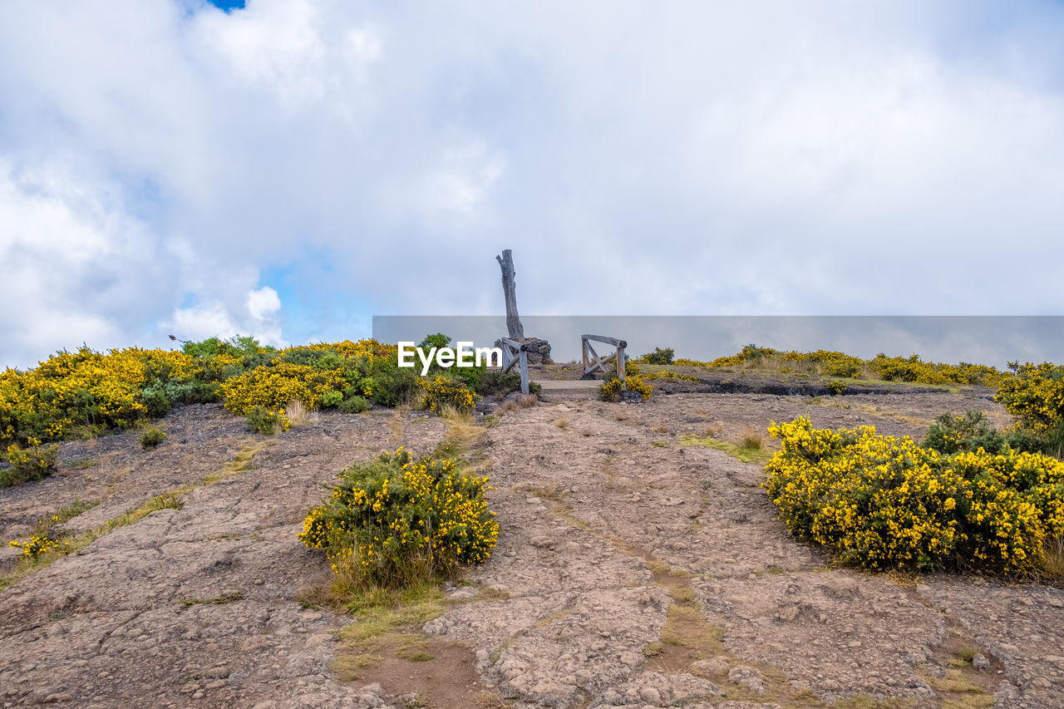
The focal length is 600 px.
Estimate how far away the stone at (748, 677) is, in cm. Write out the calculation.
Edge pixels: (727, 673), (764, 690)
Physical size ≈ 23.5 cm
Size in pixels = √((764 − 727)² + (690 − 673)²) = 41 px
Depth = focal length × physical size ÷ size in pixels = 600 × 23.5 ÷ 41 = 343.9 cm
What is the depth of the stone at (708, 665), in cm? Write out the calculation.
Edge pixels: (690, 668), (730, 665)
Physical size ≈ 23.7 cm
Size in pixels = √((730 − 690)² + (668 − 665)²) = 40 px
Depth = focal length × physical size ÷ size in pixels = 600 × 23.7 ÷ 40 = 355.5 cm
